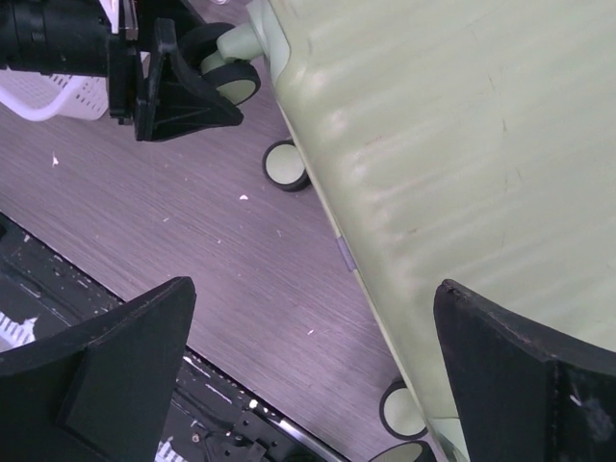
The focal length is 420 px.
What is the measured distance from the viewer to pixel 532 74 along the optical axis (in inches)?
9.72

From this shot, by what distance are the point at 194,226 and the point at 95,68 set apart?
28.0cm

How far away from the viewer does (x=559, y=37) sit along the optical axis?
0.247 metres

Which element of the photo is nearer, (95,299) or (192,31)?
(192,31)

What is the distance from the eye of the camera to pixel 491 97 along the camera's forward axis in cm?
24.9

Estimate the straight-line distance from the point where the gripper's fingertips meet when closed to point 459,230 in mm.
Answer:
128

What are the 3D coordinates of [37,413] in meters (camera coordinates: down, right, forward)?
(0.030, -0.044, 0.068)

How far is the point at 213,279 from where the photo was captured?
51.8 cm

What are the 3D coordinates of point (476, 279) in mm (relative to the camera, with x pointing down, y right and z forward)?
(28, 97, 236)

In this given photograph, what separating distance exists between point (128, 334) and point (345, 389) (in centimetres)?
41.2

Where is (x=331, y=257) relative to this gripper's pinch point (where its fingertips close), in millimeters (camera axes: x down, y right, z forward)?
(12, 27, 348)

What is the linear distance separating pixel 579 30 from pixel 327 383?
40.2 cm

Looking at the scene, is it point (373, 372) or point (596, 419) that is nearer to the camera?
point (596, 419)

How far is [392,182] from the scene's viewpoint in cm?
25.2

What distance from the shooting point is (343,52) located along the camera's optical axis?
272mm

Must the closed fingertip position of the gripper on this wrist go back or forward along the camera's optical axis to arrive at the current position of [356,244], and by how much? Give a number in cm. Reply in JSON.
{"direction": "forward", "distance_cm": 10.6}

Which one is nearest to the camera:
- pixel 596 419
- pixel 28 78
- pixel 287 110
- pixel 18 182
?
pixel 596 419

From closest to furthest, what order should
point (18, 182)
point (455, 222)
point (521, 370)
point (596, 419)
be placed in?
point (596, 419) < point (521, 370) < point (455, 222) < point (18, 182)

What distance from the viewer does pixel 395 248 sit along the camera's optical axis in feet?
0.808

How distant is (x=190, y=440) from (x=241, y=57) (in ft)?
1.399

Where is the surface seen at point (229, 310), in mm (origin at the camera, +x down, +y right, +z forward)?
(97, -95, 509)

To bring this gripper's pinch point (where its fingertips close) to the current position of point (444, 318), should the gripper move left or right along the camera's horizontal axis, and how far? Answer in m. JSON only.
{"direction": "right", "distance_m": 0.044}

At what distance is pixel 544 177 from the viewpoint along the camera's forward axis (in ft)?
0.780

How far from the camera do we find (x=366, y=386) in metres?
0.469

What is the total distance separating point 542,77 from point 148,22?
0.268 metres

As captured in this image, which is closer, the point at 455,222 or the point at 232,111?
the point at 455,222

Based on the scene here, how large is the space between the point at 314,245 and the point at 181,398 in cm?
24.5
